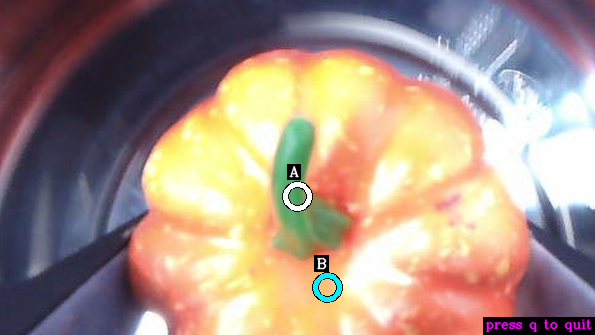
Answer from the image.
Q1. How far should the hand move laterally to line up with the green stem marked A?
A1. left 0.5 cm

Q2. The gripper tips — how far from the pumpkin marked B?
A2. roughly 3.9 cm

